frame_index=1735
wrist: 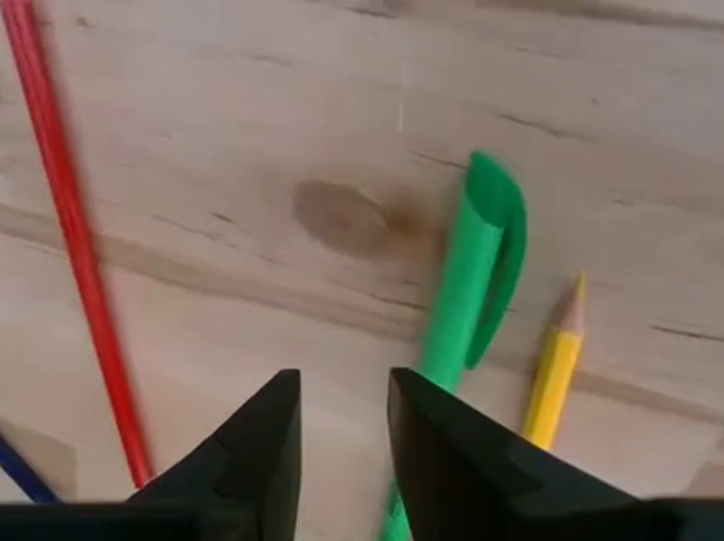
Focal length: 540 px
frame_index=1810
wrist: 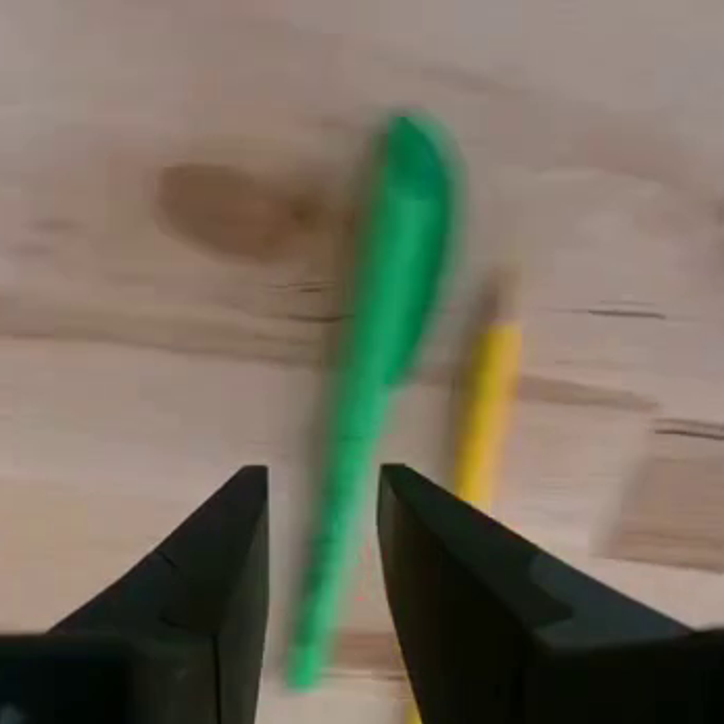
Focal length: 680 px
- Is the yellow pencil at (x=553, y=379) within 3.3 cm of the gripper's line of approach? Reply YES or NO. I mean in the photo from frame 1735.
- NO
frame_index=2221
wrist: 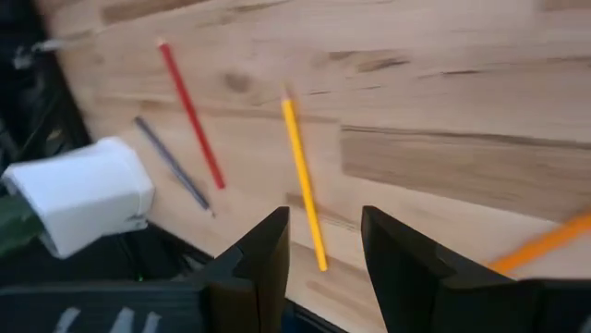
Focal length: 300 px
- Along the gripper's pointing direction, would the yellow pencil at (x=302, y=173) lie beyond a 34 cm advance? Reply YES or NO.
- NO
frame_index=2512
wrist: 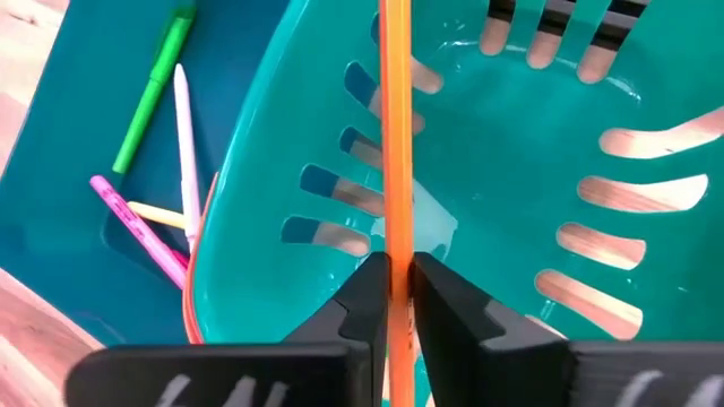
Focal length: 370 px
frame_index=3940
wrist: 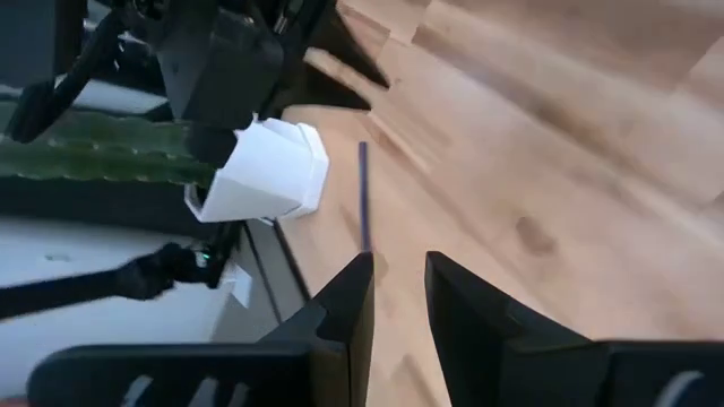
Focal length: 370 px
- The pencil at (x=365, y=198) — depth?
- About 40 cm
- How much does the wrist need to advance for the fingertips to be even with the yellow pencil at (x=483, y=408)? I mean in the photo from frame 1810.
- About 4 cm
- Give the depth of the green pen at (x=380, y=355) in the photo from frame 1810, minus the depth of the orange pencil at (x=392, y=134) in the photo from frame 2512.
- 4 cm
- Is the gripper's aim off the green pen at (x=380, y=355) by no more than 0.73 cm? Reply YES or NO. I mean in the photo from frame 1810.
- NO
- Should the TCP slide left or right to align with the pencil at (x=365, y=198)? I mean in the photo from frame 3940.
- Left
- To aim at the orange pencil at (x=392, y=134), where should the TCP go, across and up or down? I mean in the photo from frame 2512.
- 0 cm left and 4 cm up
